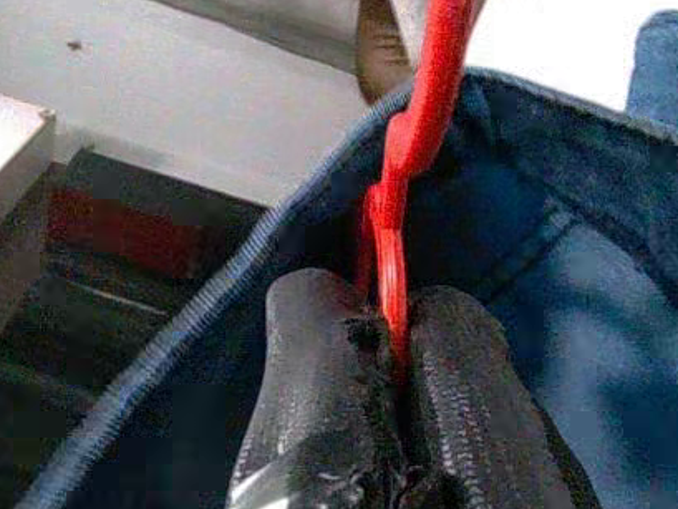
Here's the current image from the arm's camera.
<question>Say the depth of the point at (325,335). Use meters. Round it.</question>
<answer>0.07 m.</answer>
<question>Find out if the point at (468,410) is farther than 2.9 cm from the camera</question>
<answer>Yes.</answer>
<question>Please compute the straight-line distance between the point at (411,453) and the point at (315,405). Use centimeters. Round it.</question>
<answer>1 cm.</answer>
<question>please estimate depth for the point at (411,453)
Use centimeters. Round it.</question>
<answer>7 cm.</answer>
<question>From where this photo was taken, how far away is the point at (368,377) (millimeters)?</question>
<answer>68 mm.</answer>
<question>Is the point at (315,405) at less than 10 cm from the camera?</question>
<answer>Yes.</answer>
